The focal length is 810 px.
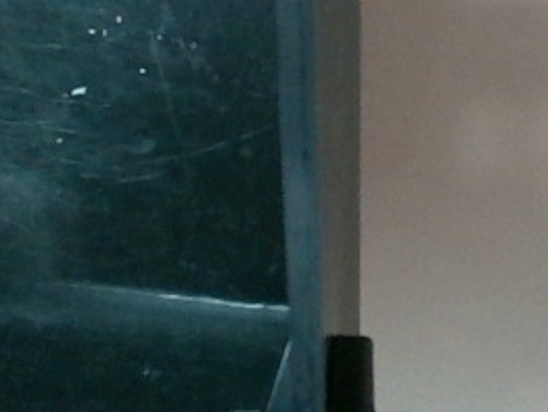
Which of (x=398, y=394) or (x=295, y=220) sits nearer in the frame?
(x=295, y=220)

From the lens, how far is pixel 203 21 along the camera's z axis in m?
0.199

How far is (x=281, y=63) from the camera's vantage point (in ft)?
0.341

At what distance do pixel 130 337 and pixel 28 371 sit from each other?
3.3 cm

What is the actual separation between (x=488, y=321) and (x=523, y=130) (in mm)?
65

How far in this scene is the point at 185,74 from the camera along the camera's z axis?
8.12 inches

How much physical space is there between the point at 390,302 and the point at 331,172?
0.526 feet

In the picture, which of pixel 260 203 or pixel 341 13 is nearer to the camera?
pixel 341 13

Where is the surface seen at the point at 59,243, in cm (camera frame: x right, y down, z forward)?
(-5.8, 0.9, 23.5)

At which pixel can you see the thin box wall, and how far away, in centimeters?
(314, 5), 9.9 centimeters

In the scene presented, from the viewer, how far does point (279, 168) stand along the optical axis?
0.212 m

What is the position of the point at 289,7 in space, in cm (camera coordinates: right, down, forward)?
(0.2, -2.5, 9.9)

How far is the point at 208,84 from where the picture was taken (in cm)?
20.6

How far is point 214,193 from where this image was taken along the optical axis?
0.219m

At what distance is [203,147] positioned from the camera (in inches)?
8.42

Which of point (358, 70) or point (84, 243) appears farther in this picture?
point (84, 243)

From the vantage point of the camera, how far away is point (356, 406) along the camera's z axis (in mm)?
134

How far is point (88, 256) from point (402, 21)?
0.116m
